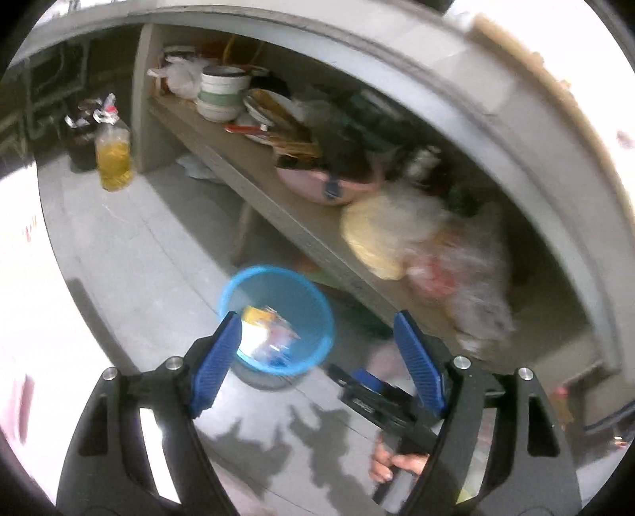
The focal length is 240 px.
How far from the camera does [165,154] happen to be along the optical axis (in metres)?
0.877

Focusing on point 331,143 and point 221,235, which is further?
point 221,235

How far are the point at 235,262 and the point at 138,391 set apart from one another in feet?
2.456

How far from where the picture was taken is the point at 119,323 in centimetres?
50.0

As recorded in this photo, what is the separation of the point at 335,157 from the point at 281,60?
69.2cm

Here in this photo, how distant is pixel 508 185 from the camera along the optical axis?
21.4 centimetres

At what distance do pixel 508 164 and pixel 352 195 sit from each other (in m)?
0.340

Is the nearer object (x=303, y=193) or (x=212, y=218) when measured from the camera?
(x=303, y=193)

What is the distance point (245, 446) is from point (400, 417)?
50.4 cm

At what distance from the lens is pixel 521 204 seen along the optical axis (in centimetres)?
21.3

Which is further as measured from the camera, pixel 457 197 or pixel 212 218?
pixel 212 218

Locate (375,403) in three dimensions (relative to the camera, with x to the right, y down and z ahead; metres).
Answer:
(0.059, 0.159, 0.219)

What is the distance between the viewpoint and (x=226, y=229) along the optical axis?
2.828 ft

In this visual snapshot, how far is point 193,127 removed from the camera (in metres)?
0.564

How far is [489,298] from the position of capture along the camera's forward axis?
16.34 inches

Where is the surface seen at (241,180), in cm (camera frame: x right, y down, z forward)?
(-18.2, -16.9, 52.8)

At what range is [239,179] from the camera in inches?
20.79
